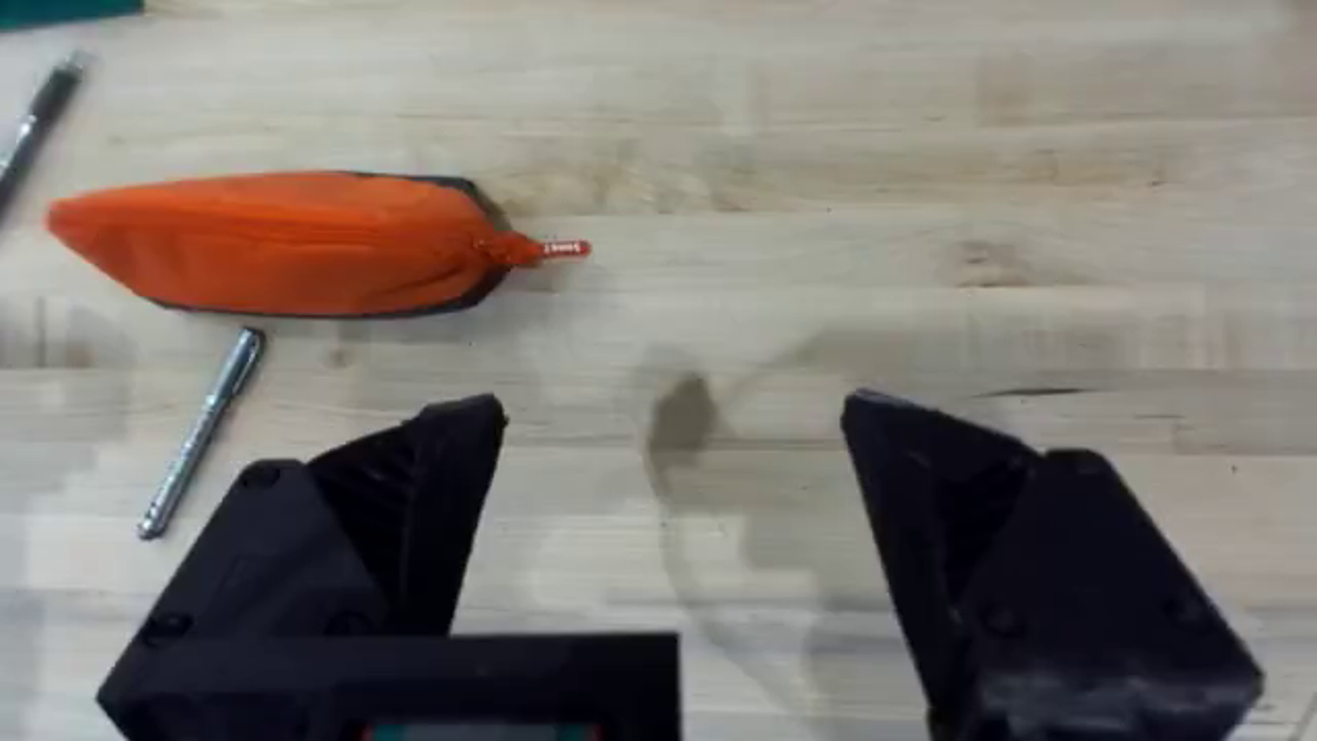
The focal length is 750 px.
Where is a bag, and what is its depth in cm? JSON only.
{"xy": [278, 243], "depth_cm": 36.6}
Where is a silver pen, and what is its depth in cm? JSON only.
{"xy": [200, 431], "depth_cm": 45.3}
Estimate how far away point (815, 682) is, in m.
0.412
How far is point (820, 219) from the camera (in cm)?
42.7
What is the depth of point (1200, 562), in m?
0.394
